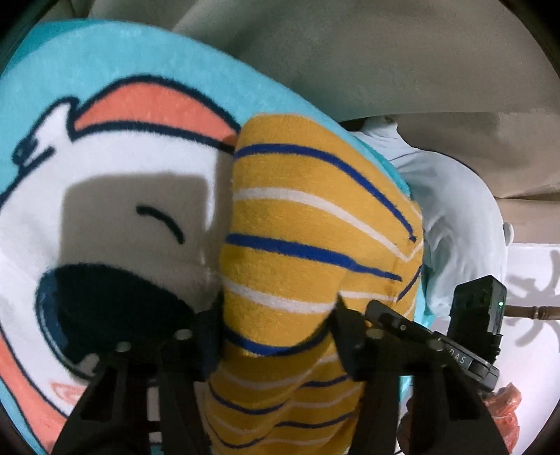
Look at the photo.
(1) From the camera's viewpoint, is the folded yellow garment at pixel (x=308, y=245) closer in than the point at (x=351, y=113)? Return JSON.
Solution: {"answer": true}
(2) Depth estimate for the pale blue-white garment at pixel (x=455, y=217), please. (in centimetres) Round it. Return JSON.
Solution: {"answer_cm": 23}
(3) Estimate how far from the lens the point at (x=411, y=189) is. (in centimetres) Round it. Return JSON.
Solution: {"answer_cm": 27}
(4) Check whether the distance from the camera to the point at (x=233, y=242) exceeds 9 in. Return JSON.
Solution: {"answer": false}
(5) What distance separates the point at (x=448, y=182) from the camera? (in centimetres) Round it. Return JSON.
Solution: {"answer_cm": 23}
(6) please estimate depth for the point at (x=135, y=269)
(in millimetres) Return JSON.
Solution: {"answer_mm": 99}
